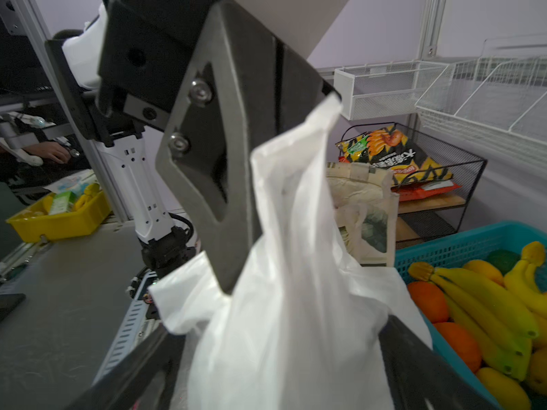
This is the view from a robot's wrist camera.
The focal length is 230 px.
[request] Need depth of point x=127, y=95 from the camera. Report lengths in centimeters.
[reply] It's 10.1 centimeters away.
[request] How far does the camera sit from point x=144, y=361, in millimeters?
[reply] The depth is 71 millimeters.
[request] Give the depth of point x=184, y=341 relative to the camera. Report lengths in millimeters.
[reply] Looks like 92 millimeters.
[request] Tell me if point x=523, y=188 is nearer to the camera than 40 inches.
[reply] yes
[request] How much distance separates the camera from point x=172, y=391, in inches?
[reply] I'd estimate 3.6 inches.
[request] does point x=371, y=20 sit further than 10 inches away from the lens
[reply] yes
